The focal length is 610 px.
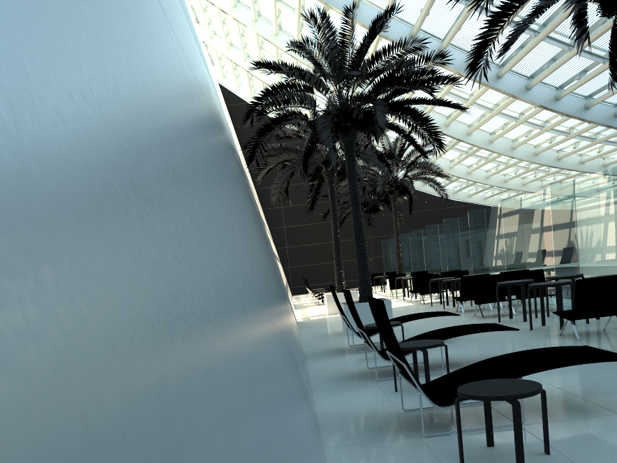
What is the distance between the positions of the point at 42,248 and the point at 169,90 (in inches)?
79.9

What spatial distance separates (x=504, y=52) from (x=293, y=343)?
6.06 meters

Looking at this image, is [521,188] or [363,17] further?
[521,188]

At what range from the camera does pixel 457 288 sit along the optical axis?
19.4 metres

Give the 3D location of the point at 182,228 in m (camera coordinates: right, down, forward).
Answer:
(-0.30, -0.01, 1.46)

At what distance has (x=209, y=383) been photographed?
3.51ft

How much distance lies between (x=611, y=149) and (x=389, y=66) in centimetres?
1462

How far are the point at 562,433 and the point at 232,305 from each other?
3.62 meters

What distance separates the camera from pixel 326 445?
483 cm

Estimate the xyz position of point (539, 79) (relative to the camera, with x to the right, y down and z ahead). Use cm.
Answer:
(665, -425, 1890)

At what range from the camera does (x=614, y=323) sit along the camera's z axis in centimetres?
1007

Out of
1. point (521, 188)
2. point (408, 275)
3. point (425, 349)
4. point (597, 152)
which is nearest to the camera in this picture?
point (425, 349)

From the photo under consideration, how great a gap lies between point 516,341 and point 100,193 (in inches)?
367

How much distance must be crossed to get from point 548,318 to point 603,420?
737 cm

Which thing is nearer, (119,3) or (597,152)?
(119,3)

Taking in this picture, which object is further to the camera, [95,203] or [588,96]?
[588,96]

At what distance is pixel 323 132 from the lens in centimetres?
1216

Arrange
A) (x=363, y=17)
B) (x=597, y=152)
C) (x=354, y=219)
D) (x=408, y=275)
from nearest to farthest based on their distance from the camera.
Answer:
(x=354, y=219) → (x=363, y=17) → (x=597, y=152) → (x=408, y=275)

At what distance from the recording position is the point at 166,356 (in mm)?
837

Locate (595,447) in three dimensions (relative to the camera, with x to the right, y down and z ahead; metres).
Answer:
(2.01, 1.49, 4.10)

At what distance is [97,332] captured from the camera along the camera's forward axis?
600 mm

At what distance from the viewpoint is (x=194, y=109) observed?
3726mm

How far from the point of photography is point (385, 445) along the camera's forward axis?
4.66m
